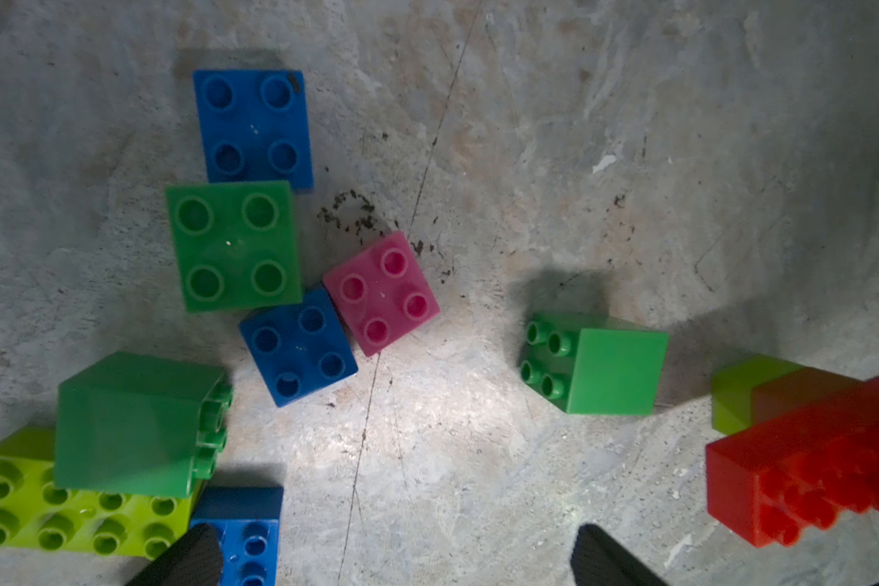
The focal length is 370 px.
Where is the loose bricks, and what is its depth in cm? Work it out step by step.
Position in the image: (238, 246)
Edge pixels: (175, 251), (296, 238)
Span in the image = √((296 - 175)² + (251 - 238)²) = 122 px
True span ≈ 3.2 cm
Distance from the camera = focal length · true span / span in the image = 370 · 3.2 / 122 = 9.7 cm
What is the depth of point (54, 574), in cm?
15.1
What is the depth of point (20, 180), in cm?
12.3
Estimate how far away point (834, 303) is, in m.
0.200
